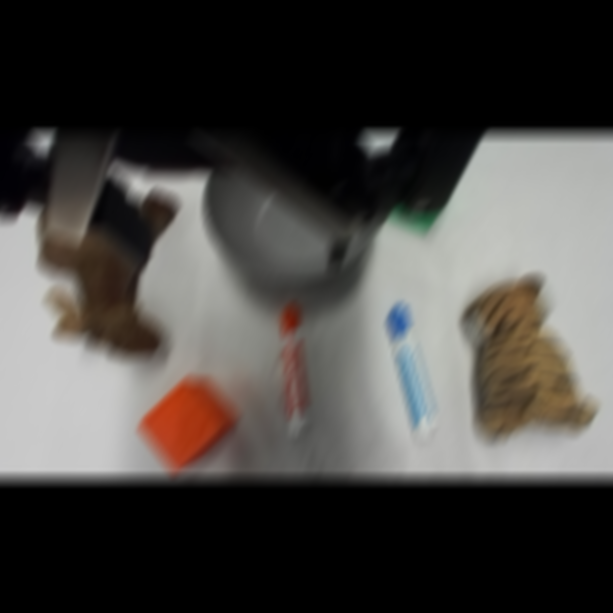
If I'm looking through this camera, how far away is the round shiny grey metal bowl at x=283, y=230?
about 0.370 meters
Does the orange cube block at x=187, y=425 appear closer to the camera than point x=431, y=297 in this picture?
yes
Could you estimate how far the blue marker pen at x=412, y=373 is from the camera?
about 0.315 meters
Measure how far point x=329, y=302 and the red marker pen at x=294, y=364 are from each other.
about 0.077 meters
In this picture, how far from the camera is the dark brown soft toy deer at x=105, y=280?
about 0.318 meters
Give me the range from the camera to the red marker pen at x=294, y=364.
about 0.323 meters
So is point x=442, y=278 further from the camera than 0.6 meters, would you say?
no
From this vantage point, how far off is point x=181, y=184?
about 0.396 meters
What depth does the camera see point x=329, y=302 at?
about 0.351 meters
